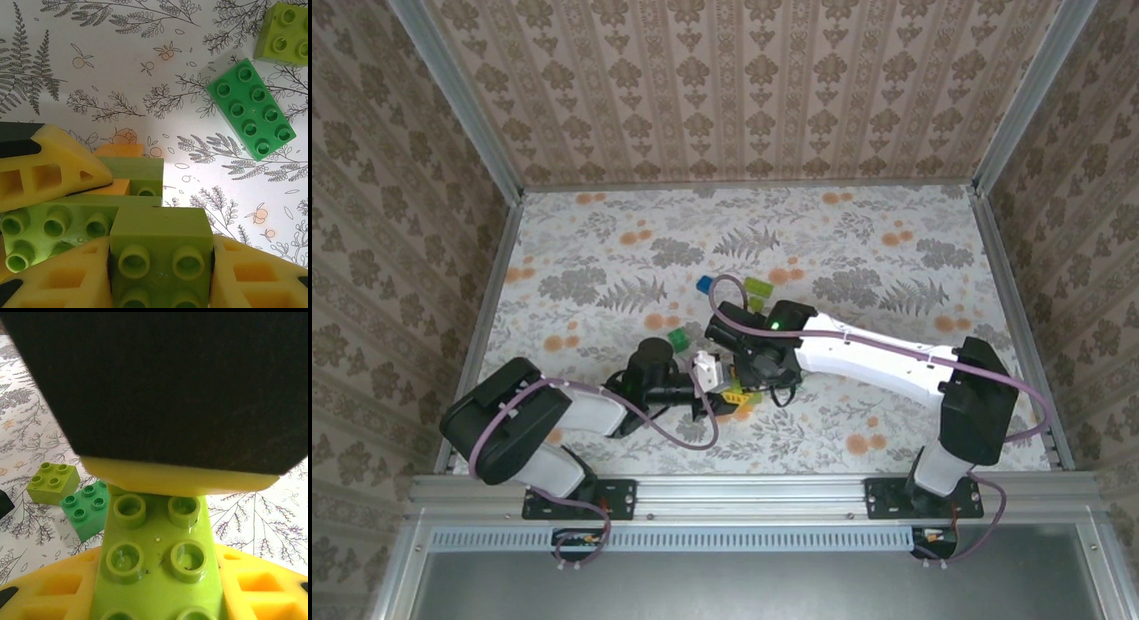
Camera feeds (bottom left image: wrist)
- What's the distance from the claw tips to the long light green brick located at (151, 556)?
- 30 millimeters
